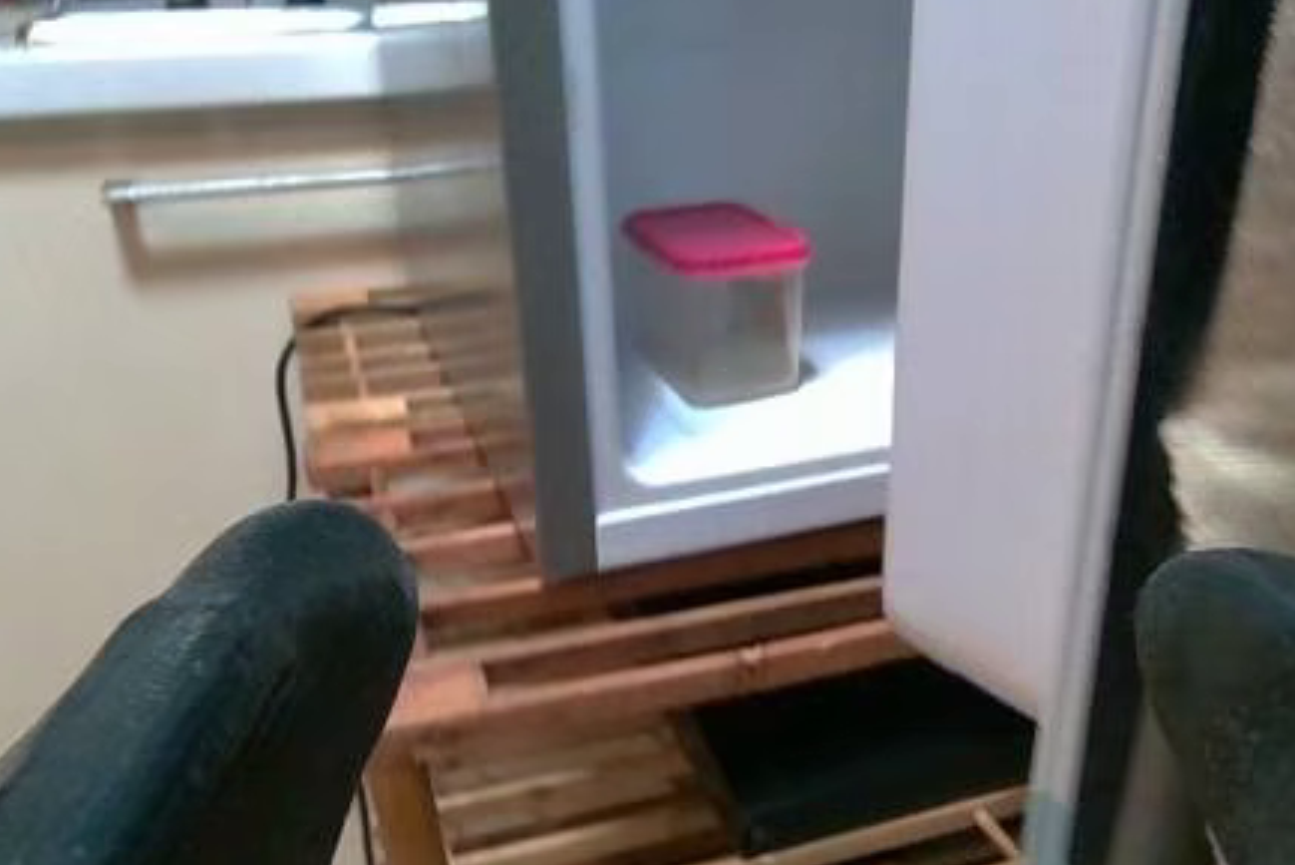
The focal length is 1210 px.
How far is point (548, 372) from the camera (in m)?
0.419
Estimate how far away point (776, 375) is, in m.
0.520
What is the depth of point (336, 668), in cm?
8.3
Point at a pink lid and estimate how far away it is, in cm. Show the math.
Position in the image: (719, 234)
Edge pixels: (635, 240), (809, 240)
Apparent span = 809 - 635 = 174 px
Actual span: about 7.4 cm
Depth = focal length * actual span / apparent span = 1210 * 7.4 / 174 = 51.5 cm
